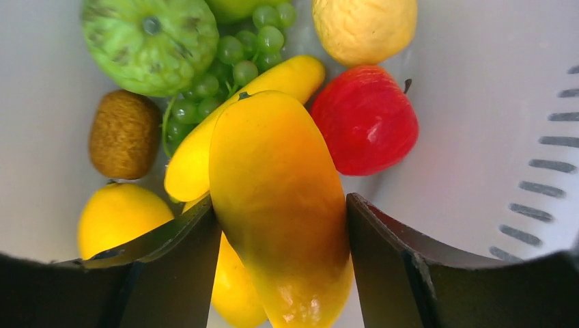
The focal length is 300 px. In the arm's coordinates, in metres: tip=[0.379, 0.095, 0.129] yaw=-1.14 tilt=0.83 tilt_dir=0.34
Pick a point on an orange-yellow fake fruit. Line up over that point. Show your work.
Orange-yellow fake fruit: pixel (278, 199)
Going straight down, the gripper lands at: (285, 199)
Gap right in the image ≈ -0.006 m
Gap up in the image ≈ 0.006 m
Image right, in the arm's axes = (cos(yaw), sin(yaw)) = (cos(-1.14), sin(-1.14)) = (0.418, -0.909)
Image up, in the arm's axes = (-sin(yaw), cos(yaw)) = (0.909, 0.418)
Move = gap right × image right + gap up × image up = -0.006 × (0.418, -0.909) + 0.006 × (0.909, 0.418) = (0.003, 0.008) m
New position = tip + move = (0.379, 0.095) + (0.003, 0.008) = (0.382, 0.103) m
Length of the move = √(0.003² + 0.008²) = 0.009 m
Already lined up (within 0.02 m)? 0.009 < 0.02, so yes
